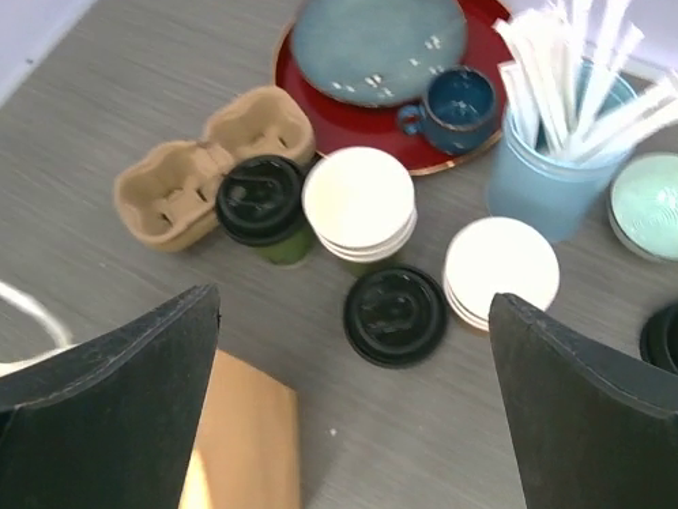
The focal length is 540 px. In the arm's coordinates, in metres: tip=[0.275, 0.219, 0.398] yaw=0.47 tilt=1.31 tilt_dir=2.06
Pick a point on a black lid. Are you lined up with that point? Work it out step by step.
Black lid: at (394, 305)
Going straight down, the gripper lands at: (398, 430)
Error right in the picture ≈ 0.002 m
Error up in the picture ≈ 0.088 m
Picture right, in the arm's axes = (cos(yaw), sin(yaw)) = (cos(0.47), sin(0.47)) = (0.892, 0.453)
Picture up, in the arm's axes = (-sin(yaw), cos(yaw)) = (-0.453, 0.892)
Move = error right × picture right + error up × picture up = 0.002 × (0.892, 0.453) + 0.088 × (-0.453, 0.892) = (-0.038, 0.079) m
Target = tip + move = (0.275, 0.219) + (-0.038, 0.079) = (0.237, 0.298) m
Distance to move = √((-0.038)² + 0.079²) = 0.088 m
Lined up (within 0.02 m)? 0.088 ≥ 0.02, so no
